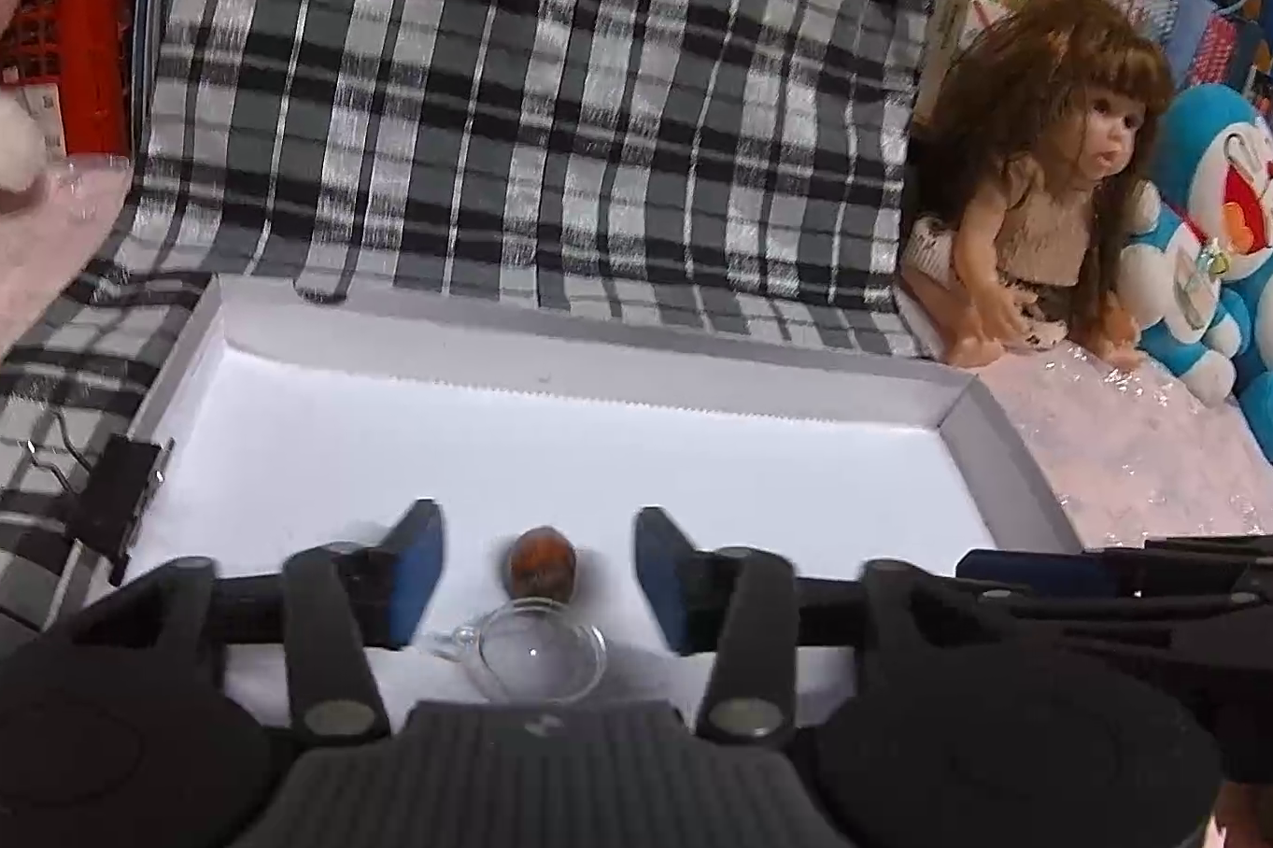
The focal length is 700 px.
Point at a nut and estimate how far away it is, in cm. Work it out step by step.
Position in the image: (543, 563)
Opposite edges: (538, 599), (544, 527)
Size in the image = √((544 - 538)² + (599 - 527)²) = 72 px
Real size ≈ 1.9 cm
Distance = focal length · real size / size in the image = 700 · 1.9 / 72 = 18.5 cm
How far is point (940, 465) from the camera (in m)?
0.253
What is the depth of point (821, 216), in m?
0.341
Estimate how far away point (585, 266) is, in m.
0.317
